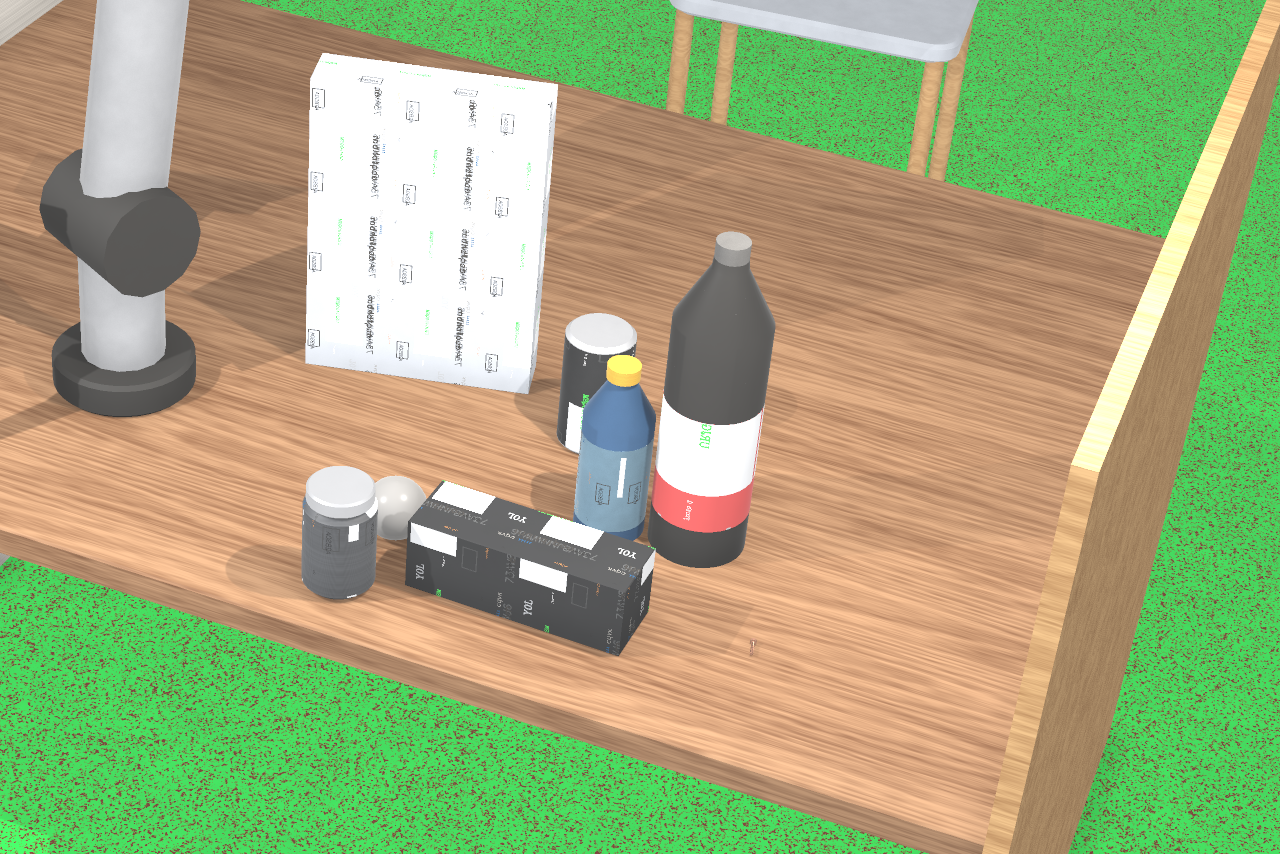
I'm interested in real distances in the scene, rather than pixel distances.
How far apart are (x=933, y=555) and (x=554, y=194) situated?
2.282 ft

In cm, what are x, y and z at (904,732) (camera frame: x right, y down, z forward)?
(21.8, 25.2, 211.6)

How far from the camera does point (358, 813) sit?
2.995 metres

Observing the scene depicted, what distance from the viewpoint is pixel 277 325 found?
252.8cm

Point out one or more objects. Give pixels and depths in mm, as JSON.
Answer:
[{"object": "ball", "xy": [397, 505], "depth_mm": 2229}, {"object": "bottle", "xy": [712, 412], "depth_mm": 2176}]

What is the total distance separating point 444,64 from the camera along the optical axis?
9.882 ft

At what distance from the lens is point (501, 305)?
241.5 centimetres

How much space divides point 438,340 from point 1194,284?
70.5 cm

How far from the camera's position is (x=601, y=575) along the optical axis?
2137 mm

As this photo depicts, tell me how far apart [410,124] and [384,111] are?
0.026m

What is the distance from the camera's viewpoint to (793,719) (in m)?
2.117

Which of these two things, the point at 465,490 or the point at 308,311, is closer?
the point at 465,490

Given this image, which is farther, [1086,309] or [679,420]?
[1086,309]

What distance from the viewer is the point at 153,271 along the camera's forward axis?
231.3cm

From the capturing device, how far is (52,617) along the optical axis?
3.232 metres

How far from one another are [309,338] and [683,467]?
44.7cm

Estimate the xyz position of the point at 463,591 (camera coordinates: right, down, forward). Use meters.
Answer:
(-0.151, 0.140, 2.192)

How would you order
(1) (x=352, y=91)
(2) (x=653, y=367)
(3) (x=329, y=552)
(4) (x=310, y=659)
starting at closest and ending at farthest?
(3) (x=329, y=552) < (1) (x=352, y=91) < (2) (x=653, y=367) < (4) (x=310, y=659)
